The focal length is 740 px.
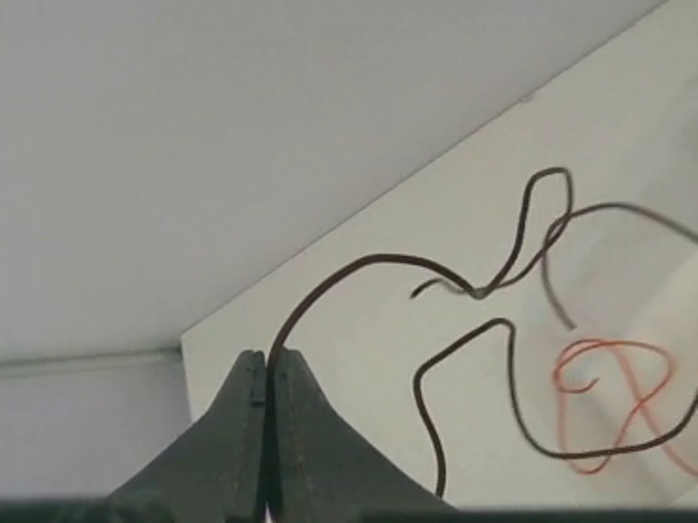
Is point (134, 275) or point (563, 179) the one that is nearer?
point (563, 179)

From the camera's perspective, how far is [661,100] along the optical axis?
39.1cm

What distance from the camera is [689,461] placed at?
1.234ft

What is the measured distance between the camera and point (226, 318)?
0.89m

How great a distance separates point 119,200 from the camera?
0.51 metres

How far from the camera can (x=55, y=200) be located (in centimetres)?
48.5

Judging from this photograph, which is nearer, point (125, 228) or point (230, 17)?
point (230, 17)

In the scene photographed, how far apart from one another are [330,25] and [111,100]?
12.0cm

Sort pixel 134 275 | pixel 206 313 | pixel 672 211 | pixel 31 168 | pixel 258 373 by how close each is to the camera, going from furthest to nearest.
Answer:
pixel 206 313 > pixel 134 275 > pixel 31 168 > pixel 672 211 > pixel 258 373

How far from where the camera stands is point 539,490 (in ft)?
1.53

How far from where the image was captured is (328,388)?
2.254ft

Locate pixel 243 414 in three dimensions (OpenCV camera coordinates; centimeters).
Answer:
(-1.5, 2.2, 10.4)

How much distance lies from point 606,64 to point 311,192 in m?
0.23

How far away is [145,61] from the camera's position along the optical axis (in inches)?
13.49

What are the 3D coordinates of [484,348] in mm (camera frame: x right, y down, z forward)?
(90, 59, 506)

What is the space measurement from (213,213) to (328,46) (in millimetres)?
239

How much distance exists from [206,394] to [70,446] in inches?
8.16
